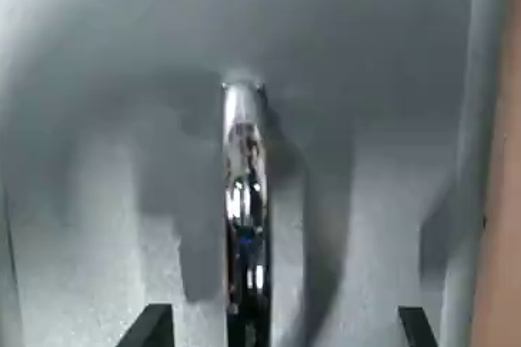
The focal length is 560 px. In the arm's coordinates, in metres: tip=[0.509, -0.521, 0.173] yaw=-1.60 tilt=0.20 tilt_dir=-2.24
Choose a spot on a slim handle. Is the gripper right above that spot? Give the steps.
Slim handle: pixel (243, 213)
Going straight down, the gripper lands at: (283, 306)
Offset right in the picture ≈ -0.011 m
Offset up in the picture ≈ 0.043 m
Picture right, in the arm's axes = (cos(yaw), sin(yaw)) = (cos(-1.60), sin(-1.60)) = (-0.029, -1.000)
Picture up, in the arm's axes = (-sin(yaw), cos(yaw)) = (1.000, -0.029)
Move = offset right × picture right + offset up × picture up = -0.011 × (-0.029, -1.000) + 0.043 × (1.000, -0.029) = (0.043, 0.010) m
New position = tip + move = (0.509, -0.521) + (0.043, 0.010) = (0.552, -0.511) m
Length of the move = √(0.043² + 0.010²) = 0.044 m
Lined up (within 0.02 m)? 0.044 ≥ 0.02, so no
